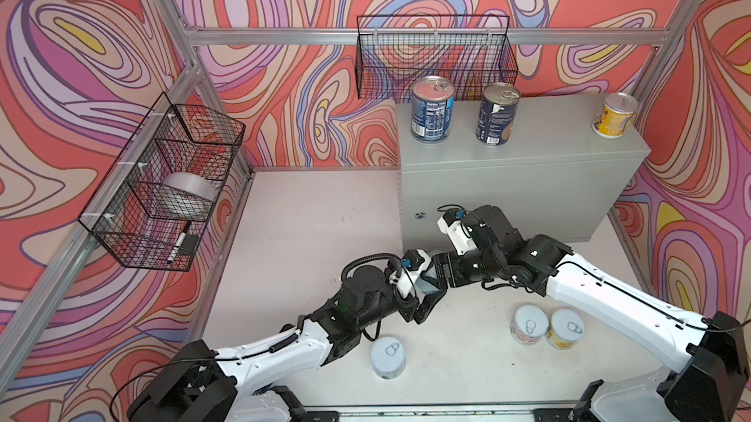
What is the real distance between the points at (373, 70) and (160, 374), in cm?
85.5
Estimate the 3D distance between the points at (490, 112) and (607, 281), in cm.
38.6
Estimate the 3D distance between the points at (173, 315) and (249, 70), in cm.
66.1
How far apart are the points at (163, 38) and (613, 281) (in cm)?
104.8
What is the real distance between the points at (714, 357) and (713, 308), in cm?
52.0
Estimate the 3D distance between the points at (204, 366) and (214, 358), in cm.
2.3
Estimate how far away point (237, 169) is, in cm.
122.8
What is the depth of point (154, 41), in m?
0.833
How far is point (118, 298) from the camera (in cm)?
71.7
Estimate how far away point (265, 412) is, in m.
0.580
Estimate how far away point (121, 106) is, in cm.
72.9
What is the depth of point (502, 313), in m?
0.914
